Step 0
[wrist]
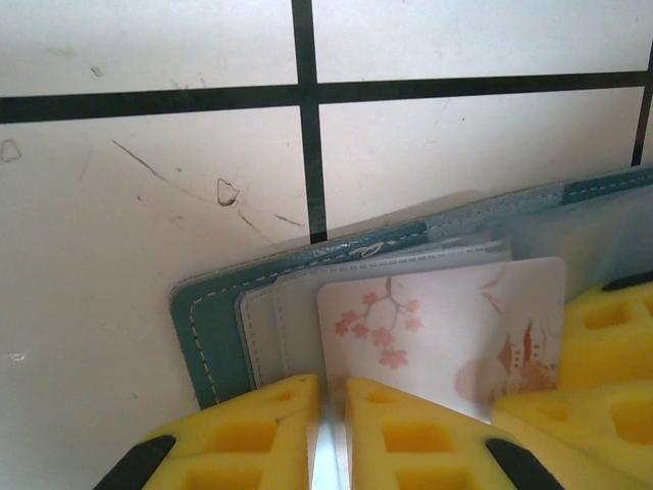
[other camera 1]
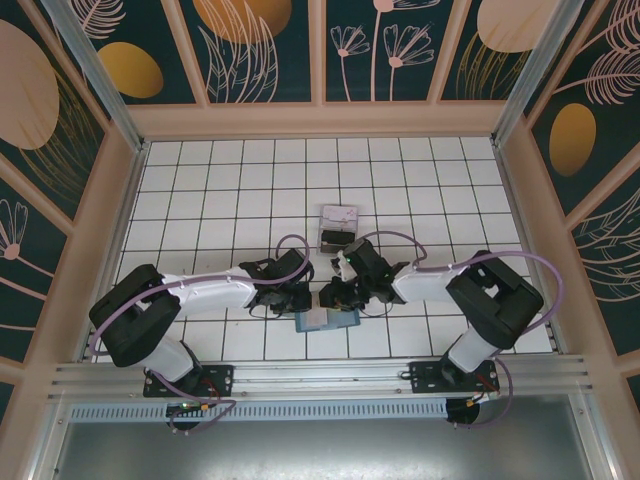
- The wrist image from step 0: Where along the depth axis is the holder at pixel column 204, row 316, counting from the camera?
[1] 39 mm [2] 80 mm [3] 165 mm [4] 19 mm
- 2
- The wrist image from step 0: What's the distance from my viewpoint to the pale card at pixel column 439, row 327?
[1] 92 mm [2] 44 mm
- 1
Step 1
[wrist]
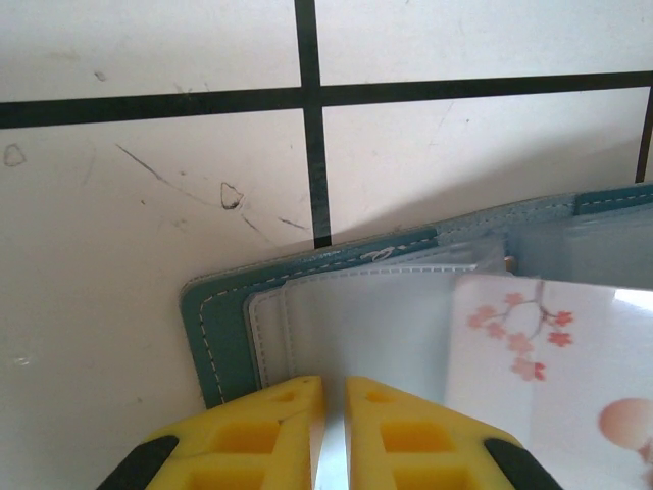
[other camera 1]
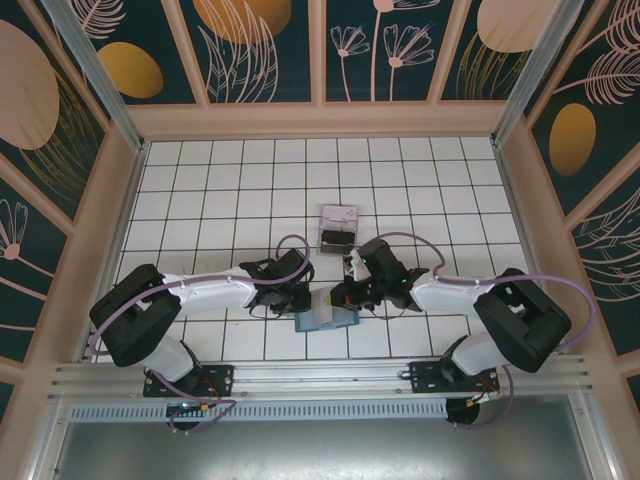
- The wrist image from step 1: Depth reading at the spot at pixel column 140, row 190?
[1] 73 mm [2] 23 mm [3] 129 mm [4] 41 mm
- 1
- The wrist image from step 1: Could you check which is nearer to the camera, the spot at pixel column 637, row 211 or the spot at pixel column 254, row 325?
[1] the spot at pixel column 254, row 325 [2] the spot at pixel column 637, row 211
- 1
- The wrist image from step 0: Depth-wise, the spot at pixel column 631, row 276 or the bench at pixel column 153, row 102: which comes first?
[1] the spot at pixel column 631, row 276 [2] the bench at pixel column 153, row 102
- 2
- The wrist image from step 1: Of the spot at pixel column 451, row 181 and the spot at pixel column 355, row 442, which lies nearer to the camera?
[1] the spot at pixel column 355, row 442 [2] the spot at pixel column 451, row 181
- 1
